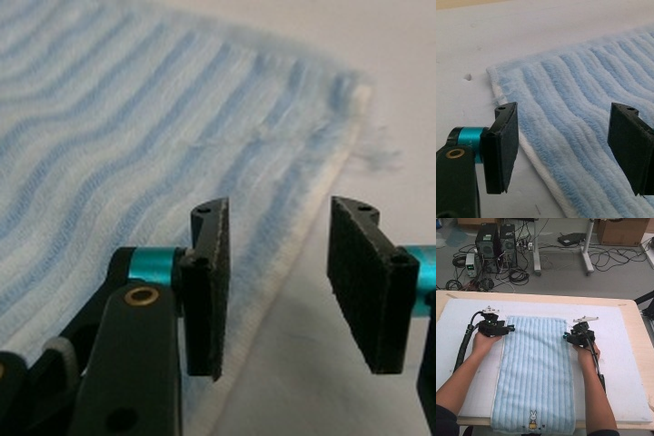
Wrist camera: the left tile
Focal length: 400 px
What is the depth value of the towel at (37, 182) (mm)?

~149 mm

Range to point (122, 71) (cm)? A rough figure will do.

~18 cm

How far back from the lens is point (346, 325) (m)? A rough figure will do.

~0.11 m

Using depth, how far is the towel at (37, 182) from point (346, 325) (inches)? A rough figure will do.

~5 in

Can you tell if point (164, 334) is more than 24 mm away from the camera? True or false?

True

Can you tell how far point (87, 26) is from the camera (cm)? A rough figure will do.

~19 cm

